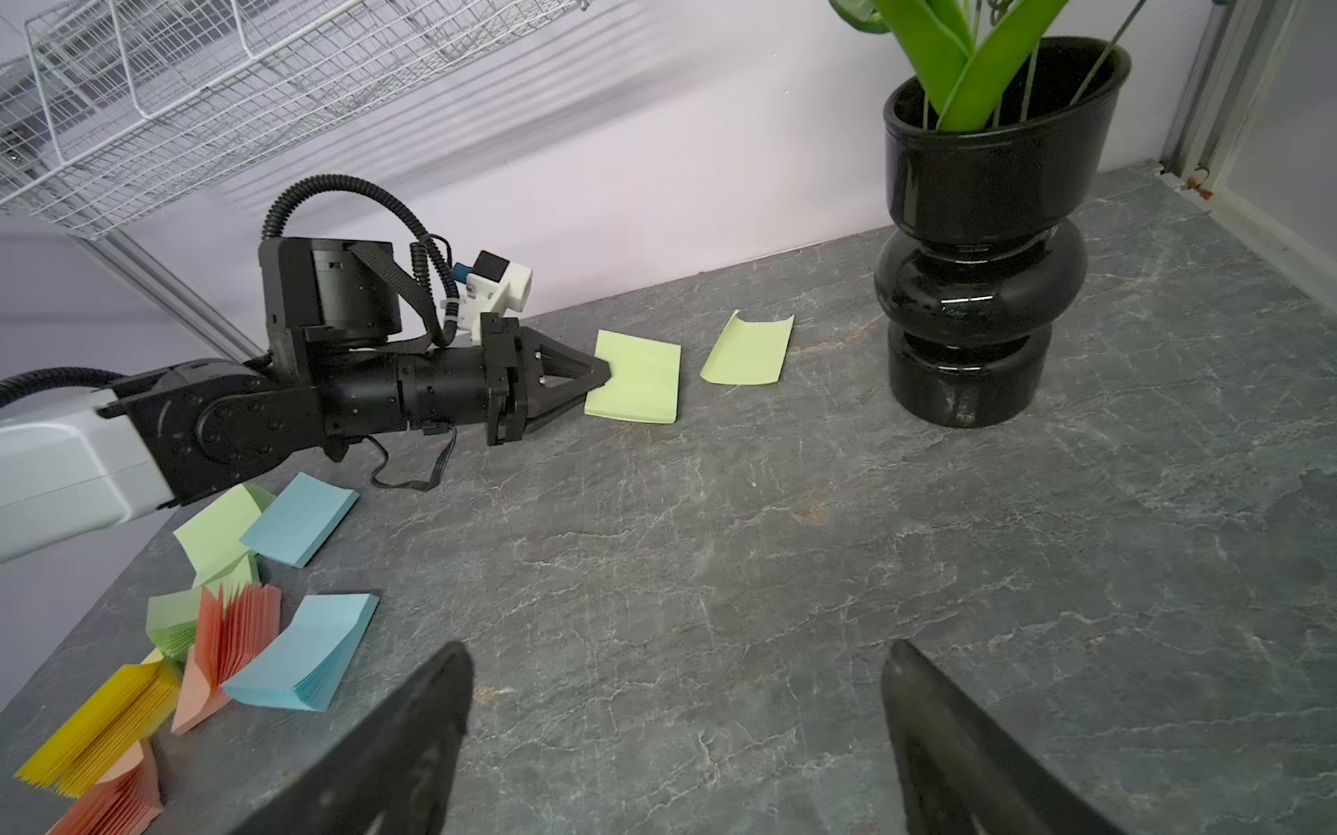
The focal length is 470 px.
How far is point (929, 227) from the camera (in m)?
0.231
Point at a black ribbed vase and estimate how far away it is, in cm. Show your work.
Position in the image: (982, 262)
Edges: (888, 203), (1083, 246)
Size in pixels = sqrt((1083 - 888)^2 + (246 - 203)^2) = 200 px
Actual size ≈ 10.6 cm
Distance = focal length * actual size / size in pixels = 470 * 10.6 / 200 = 24.9 cm
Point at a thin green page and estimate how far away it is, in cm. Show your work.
Position in the image: (745, 360)
Edges: (714, 345), (786, 353)
Size in pixels = sqrt((786 - 714)^2 + (353 - 345)^2) = 72 px
Actual size ≈ 6.8 cm
Distance = focal length * actual size / size in pixels = 470 * 6.8 / 72 = 44.4 cm
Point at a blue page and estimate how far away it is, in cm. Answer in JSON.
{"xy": [294, 526], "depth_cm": 45.7}
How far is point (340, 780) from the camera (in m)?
0.062
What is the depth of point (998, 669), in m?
0.223
